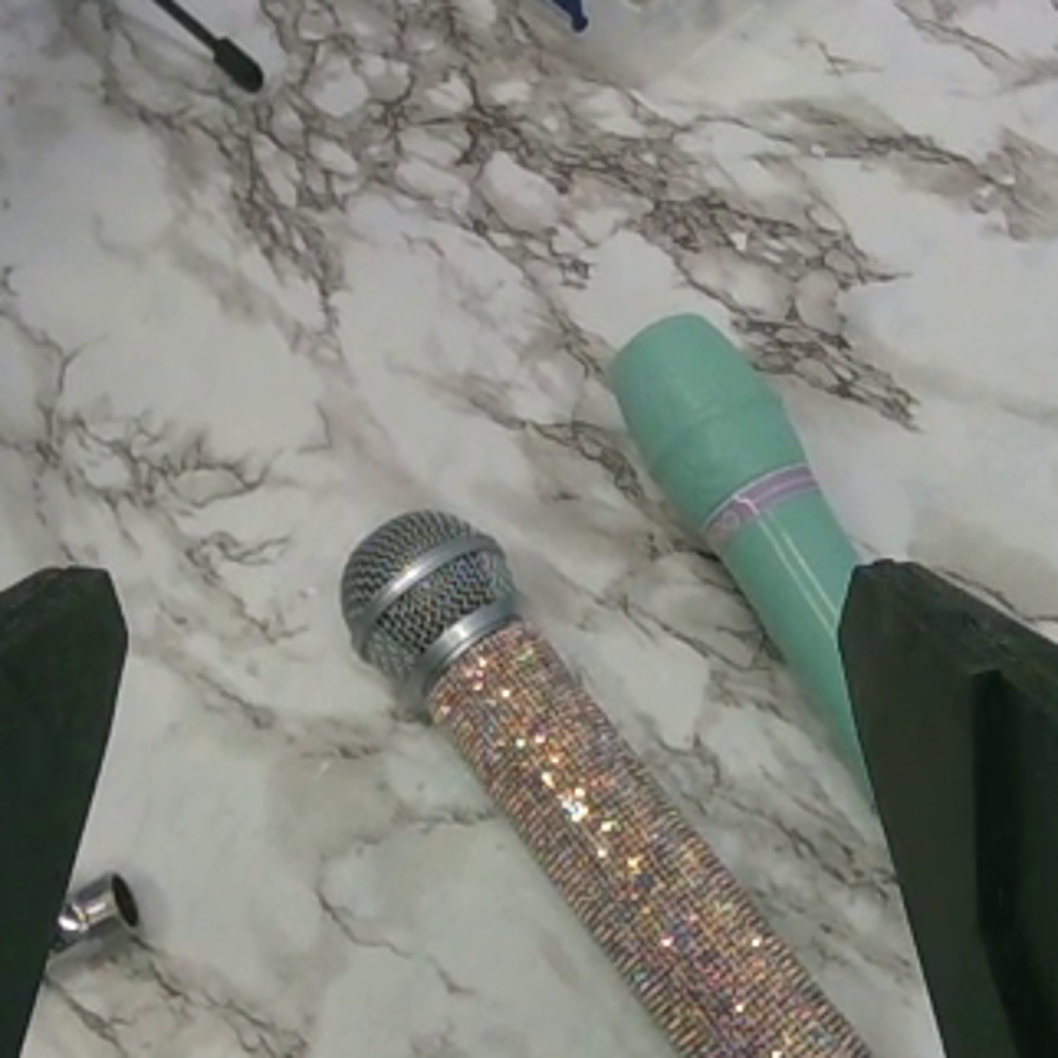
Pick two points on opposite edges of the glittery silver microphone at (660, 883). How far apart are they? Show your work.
Actual size ≈ 3.7 cm
Endpoints: (592, 934), (708, 848)
Apparent size = √((708 − 592)² + (934 − 848)²) = 144 px
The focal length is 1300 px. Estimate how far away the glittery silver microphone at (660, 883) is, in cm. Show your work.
Depth = focal length × actual size / apparent size = 1300 × 3.7 / 144 = 33.4 cm
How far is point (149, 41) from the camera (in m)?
0.539
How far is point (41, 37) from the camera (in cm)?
54.9
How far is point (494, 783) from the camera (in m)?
0.350
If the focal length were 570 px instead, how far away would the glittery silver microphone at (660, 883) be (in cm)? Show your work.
Depth = focal length × actual size / apparent size = 570 × 3.7 / 144 = 14.6 cm
